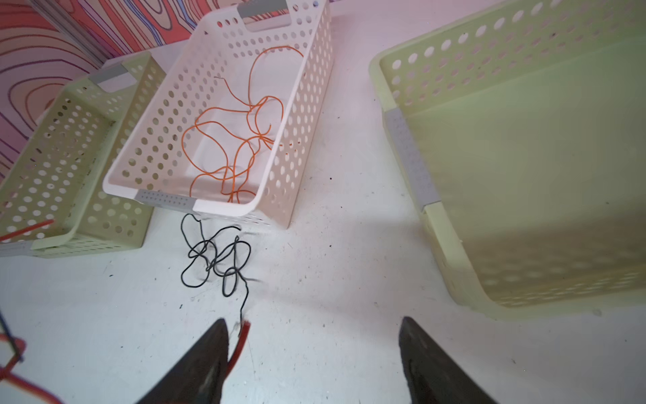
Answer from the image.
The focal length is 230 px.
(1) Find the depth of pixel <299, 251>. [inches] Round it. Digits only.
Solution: 10
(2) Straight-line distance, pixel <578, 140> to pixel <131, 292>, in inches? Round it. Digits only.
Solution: 20
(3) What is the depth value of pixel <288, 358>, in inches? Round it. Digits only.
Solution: 8
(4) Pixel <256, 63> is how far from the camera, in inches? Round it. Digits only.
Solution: 15
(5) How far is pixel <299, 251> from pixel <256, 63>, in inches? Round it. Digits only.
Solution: 13
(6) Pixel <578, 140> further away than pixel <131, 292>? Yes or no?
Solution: No.
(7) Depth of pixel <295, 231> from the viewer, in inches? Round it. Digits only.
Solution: 10
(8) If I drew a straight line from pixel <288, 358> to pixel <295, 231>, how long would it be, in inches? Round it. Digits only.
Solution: 4
